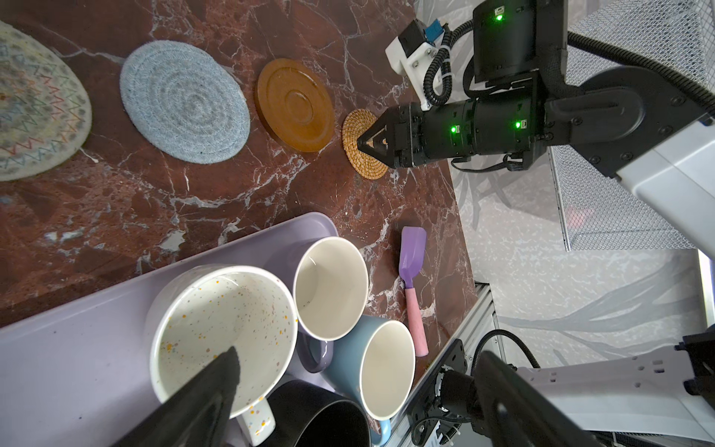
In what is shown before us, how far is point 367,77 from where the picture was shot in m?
0.430

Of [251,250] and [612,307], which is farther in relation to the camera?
[612,307]

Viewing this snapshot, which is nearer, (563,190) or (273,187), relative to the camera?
(273,187)

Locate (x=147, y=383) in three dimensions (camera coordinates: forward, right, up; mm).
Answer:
(204, -170, -122)

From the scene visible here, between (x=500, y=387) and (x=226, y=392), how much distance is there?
0.090 meters

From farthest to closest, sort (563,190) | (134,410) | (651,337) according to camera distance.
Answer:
(651,337)
(563,190)
(134,410)

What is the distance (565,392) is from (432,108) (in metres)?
0.355

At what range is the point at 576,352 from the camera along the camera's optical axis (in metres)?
0.591

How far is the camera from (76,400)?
17.7cm

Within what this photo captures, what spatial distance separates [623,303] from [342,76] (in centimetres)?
68.4

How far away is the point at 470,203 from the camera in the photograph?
66.7 cm

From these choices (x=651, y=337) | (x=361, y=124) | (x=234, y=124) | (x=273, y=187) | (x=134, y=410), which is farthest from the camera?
(x=651, y=337)

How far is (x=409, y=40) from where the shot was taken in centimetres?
27.2

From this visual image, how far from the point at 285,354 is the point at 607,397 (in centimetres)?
34.7

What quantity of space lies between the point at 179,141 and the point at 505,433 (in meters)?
0.291

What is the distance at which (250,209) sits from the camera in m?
0.275

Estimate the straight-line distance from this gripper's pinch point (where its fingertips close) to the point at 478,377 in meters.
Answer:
0.046

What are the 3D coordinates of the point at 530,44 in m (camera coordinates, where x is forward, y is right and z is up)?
(0.209, 0.145, 0.139)

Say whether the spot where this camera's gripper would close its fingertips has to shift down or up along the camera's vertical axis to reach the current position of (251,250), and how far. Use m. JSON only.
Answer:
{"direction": "up", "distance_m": 0.023}

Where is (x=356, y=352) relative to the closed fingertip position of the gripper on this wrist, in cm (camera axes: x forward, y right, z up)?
(13.7, 0.1, -6.1)

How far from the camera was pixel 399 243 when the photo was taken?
44.7 centimetres

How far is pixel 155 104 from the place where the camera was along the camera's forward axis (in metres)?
0.221

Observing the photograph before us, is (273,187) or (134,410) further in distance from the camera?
(273,187)

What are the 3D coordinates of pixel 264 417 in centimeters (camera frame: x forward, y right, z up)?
(18.0, -6.6, -13.1)

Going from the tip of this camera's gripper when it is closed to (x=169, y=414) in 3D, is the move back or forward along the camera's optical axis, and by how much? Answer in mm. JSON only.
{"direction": "back", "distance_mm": 30}

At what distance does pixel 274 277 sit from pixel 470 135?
0.227 meters

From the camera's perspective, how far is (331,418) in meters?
0.246
